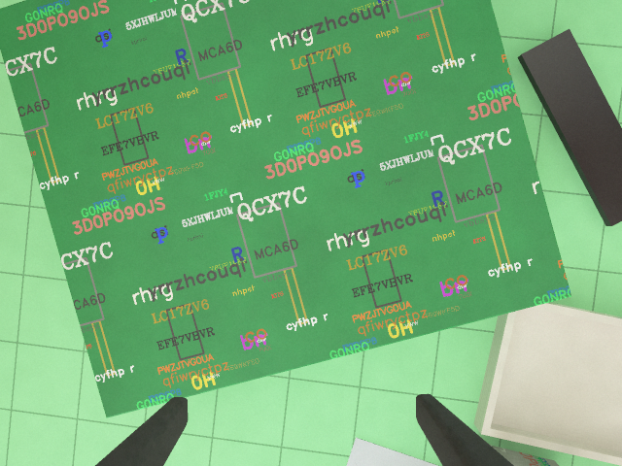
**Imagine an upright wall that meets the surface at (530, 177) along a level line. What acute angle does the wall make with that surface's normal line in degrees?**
0

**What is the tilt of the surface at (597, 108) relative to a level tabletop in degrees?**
0

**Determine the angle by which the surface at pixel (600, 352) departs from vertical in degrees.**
90

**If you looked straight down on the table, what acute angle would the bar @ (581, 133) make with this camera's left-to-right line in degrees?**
62

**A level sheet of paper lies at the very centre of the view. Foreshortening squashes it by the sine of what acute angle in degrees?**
87

